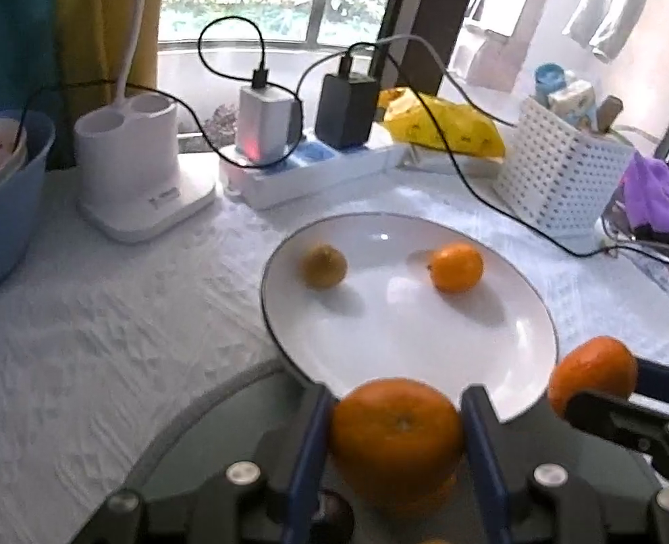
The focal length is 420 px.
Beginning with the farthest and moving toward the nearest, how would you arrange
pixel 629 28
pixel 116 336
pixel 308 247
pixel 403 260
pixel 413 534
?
pixel 629 28, pixel 403 260, pixel 308 247, pixel 116 336, pixel 413 534

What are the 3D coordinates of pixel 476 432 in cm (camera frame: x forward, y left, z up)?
(9.2, -3.4, -3.9)

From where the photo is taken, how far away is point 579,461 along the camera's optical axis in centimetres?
19.0

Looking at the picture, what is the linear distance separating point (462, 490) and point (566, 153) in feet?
0.961

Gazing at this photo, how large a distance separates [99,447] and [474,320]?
9.18 inches

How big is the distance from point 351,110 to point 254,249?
0.153 metres

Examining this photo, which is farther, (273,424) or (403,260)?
(403,260)

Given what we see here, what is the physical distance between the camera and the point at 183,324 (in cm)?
23.0

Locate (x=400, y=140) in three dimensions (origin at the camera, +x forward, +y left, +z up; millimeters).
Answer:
(409, -65, 136)

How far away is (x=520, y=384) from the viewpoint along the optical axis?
20.6cm

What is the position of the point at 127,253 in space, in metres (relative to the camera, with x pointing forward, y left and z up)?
(0.265, 0.146, 0.015)

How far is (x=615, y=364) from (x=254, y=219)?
10.34 inches

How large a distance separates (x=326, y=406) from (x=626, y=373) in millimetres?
131

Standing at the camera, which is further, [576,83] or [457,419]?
[576,83]

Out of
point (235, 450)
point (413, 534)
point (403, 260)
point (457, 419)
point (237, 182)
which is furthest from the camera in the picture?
point (237, 182)

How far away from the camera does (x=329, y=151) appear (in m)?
0.365

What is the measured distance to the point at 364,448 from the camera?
0.329ft

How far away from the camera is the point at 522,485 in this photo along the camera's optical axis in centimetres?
6.8

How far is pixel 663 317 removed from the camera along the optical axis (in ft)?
0.995

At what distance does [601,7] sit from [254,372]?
1774 millimetres

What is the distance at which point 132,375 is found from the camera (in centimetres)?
19.8

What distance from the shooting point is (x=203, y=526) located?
6.3cm

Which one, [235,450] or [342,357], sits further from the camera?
[342,357]
